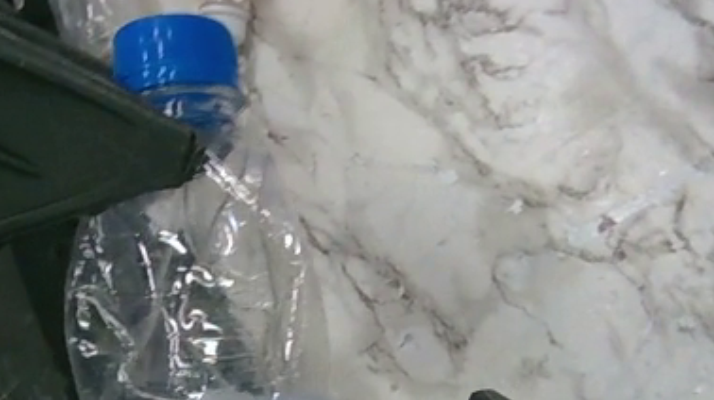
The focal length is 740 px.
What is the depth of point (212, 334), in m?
0.16
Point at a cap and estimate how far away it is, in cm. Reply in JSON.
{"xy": [186, 48], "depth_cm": 16.8}
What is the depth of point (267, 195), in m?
0.17
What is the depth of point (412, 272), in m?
0.42
